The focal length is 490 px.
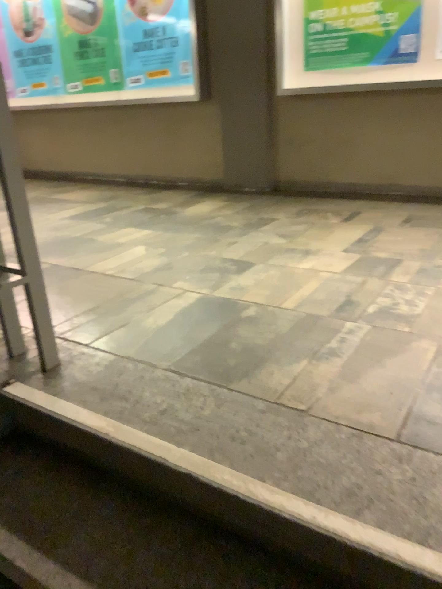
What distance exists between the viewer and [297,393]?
4.50ft

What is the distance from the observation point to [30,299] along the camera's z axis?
156cm

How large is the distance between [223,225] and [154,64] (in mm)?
2228

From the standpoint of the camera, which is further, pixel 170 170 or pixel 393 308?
pixel 170 170

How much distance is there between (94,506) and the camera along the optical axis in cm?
123

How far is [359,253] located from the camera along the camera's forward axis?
2.47 metres

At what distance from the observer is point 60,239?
3078mm

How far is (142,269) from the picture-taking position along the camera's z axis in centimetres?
245

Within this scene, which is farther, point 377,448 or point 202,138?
point 202,138

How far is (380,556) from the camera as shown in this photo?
34.8 inches

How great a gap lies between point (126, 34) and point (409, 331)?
4.08 metres

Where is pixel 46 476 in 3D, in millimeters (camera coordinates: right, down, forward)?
(-472, 511, 1340)

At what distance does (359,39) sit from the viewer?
347cm

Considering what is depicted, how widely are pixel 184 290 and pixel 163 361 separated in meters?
0.62

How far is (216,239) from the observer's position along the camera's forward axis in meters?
2.86

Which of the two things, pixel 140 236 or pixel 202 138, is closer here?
pixel 140 236

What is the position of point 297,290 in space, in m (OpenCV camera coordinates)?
(0.32, 0.01, 2.08)

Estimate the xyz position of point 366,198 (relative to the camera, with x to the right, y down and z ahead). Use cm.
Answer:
(110, -68, 371)

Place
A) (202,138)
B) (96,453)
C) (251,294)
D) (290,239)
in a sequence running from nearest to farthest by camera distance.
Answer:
(96,453)
(251,294)
(290,239)
(202,138)

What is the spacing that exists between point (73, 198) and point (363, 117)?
8.15 feet

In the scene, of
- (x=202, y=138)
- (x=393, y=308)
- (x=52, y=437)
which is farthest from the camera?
(x=202, y=138)

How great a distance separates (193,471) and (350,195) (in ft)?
10.3

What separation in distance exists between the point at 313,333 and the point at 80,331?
839 millimetres
